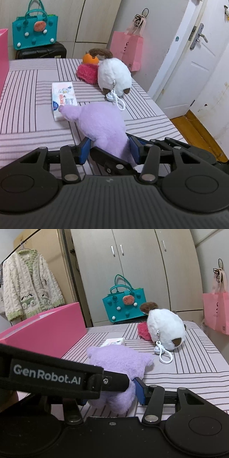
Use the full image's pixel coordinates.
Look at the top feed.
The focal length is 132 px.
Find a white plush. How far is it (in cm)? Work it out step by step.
Location: (114, 75)
Edges: (105, 48), (119, 97)
Size in pixels = √((119 - 105)² + (97 - 48)²) = 51 px
Physical size ≈ 11.0 cm
Distance = focal length × physical size / size in pixels = 132 × 11.0 / 51 = 28.5 cm
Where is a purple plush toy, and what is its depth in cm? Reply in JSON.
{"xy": [100, 123], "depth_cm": 15.2}
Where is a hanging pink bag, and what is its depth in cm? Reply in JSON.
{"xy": [127, 49], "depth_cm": 90.9}
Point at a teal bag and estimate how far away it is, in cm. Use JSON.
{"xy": [35, 33], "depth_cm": 62.4}
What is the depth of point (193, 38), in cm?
65.5
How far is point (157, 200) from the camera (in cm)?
4.1
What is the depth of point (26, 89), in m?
0.23
